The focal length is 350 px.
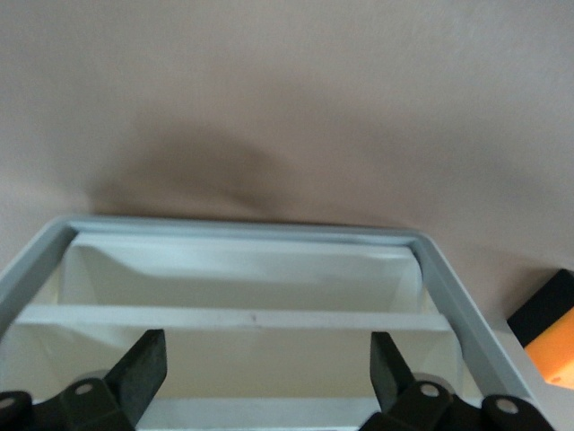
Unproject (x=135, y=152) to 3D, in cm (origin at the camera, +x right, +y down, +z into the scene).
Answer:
(-10.6, -4.6, 23.8)

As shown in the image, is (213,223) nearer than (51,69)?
No

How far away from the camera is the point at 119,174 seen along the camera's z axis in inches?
9.71

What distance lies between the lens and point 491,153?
0.24 metres

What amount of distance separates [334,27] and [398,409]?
0.19 m

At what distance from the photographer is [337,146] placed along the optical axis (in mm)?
238

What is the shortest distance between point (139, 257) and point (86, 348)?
0.07m

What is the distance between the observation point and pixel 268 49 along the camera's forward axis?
8.00 inches

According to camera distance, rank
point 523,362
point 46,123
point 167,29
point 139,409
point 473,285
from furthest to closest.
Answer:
point 523,362 > point 473,285 > point 46,123 > point 167,29 > point 139,409

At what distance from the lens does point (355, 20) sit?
0.20 meters

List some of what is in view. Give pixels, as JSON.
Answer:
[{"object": "drawer", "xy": [242, 310]}]

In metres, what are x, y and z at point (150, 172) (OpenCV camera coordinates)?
(-0.099, -0.033, 0.247)

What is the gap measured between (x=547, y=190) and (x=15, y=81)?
1.214 feet

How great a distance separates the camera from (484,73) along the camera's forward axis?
0.21 meters

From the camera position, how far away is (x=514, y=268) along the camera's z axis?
1.002 ft

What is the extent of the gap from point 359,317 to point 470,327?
0.06 meters

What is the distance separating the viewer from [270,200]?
0.26 m

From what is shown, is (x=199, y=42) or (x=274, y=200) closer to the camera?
(x=199, y=42)
